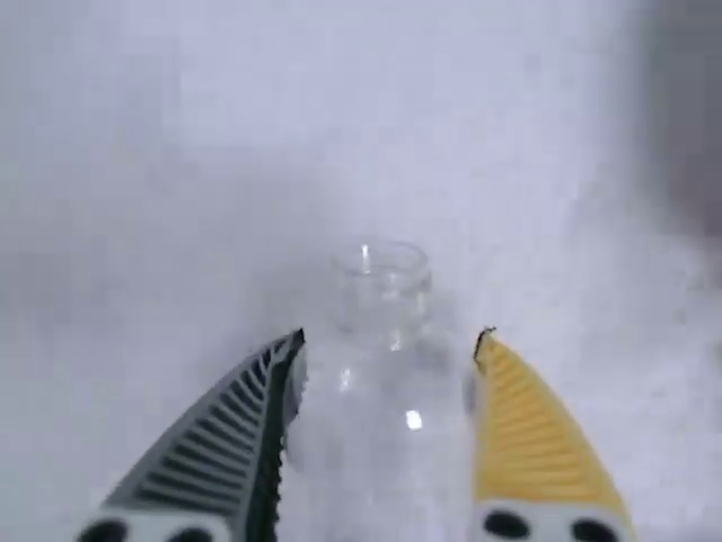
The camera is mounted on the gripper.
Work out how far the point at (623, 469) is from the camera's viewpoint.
14.4 centimeters
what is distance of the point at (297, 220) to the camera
12.1 centimeters
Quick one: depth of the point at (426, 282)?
12.6 centimeters
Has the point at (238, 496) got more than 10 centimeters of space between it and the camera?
no
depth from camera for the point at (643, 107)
11.1 centimeters
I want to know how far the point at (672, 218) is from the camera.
11.9 centimeters
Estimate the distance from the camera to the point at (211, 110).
11.2 centimeters
